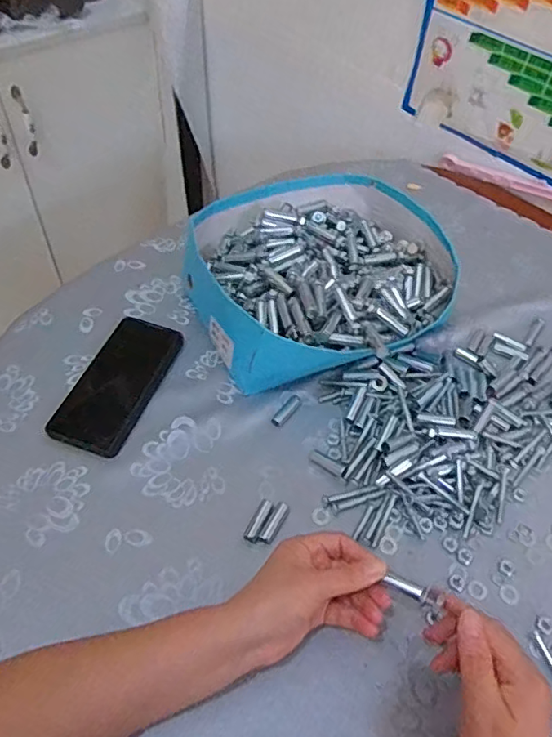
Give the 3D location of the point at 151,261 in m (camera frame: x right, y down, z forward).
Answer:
(-0.162, -0.138, 0.697)

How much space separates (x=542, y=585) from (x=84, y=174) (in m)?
1.22

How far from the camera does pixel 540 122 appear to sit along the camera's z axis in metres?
0.77

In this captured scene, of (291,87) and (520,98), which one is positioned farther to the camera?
(291,87)

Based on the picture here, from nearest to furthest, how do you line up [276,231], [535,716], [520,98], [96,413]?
[535,716] → [96,413] → [276,231] → [520,98]

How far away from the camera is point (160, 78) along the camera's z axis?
1.20m

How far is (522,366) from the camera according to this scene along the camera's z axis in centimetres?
61.6

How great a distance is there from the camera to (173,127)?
1.26 metres

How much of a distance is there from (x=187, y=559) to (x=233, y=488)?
0.08 m

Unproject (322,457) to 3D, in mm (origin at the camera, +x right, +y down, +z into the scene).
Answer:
(46, 88, 530)

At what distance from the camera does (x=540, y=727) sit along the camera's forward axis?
13.03 inches

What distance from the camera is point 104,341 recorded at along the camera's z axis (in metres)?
0.61

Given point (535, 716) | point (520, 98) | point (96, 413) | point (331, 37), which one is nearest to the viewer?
point (535, 716)

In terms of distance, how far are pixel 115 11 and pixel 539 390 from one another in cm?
109.1

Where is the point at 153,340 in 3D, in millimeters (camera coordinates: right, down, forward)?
(-140, -32, 610)

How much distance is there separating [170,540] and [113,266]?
367 millimetres

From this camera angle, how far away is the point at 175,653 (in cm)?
35.9

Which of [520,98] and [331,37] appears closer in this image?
[520,98]

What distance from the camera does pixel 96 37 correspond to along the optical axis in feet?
3.59

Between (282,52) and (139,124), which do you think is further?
(139,124)

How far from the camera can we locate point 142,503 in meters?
0.49

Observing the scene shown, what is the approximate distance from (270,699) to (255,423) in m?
0.24

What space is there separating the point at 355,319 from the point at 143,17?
3.183 feet
